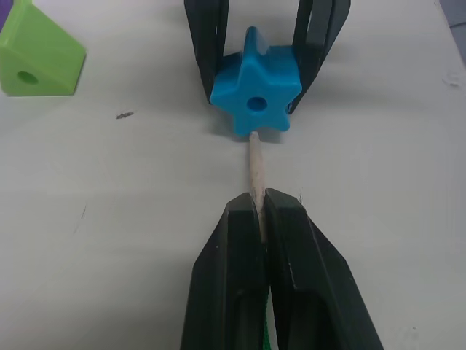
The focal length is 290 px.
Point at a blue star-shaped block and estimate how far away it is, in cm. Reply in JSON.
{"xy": [255, 92], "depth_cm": 9.6}
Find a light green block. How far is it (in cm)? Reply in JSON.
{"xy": [36, 54], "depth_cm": 11.5}
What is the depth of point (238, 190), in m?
0.105
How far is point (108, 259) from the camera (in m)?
0.094
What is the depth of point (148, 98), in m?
0.127
